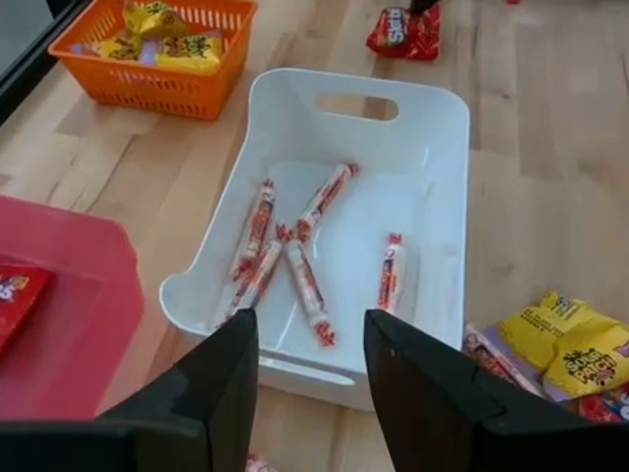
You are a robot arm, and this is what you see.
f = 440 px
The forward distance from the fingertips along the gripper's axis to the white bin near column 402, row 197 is 0.22 meters.
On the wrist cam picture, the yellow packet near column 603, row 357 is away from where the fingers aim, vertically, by 0.08 meters down.
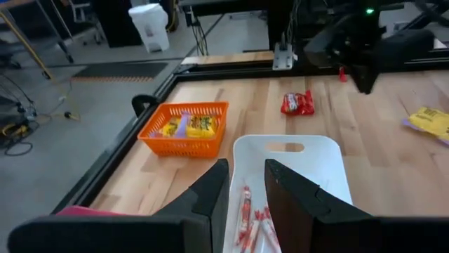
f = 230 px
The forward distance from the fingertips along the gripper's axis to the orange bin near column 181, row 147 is 0.28 meters.
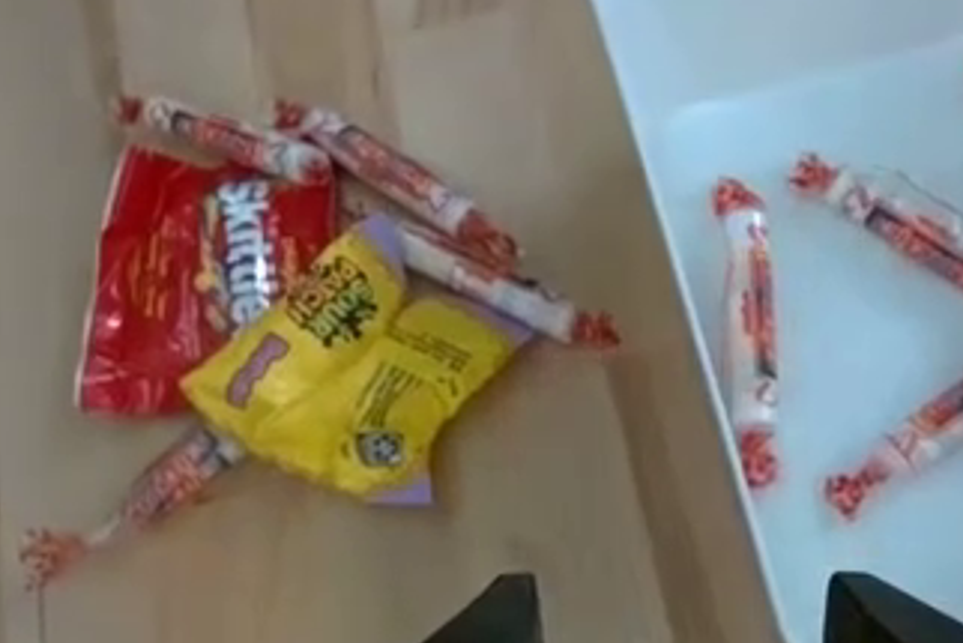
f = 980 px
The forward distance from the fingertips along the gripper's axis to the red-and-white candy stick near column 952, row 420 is 0.13 meters.
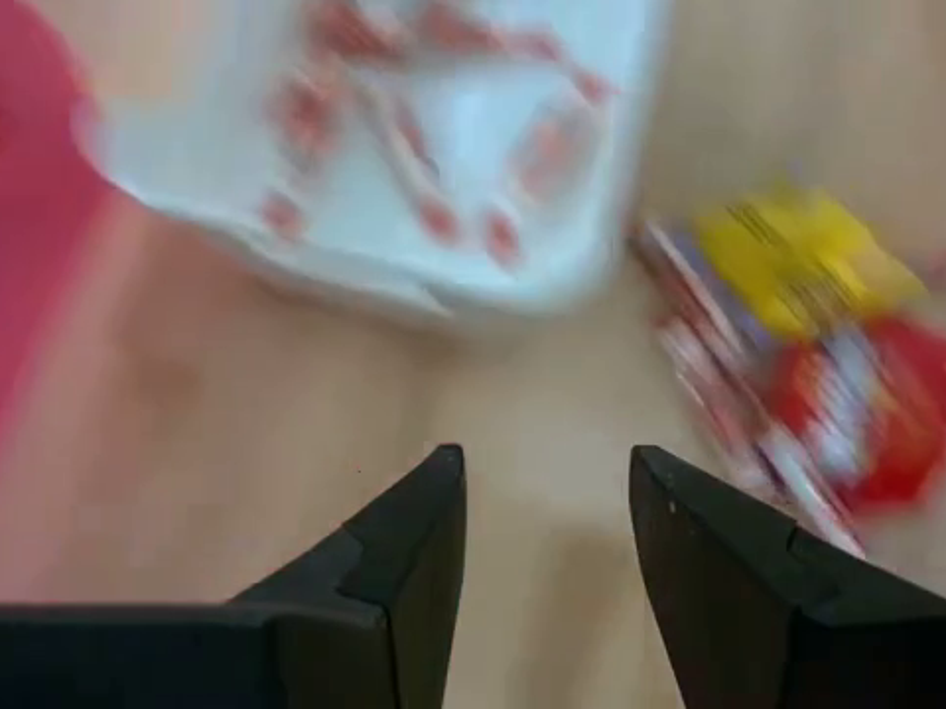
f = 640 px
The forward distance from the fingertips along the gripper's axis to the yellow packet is 0.14 meters.
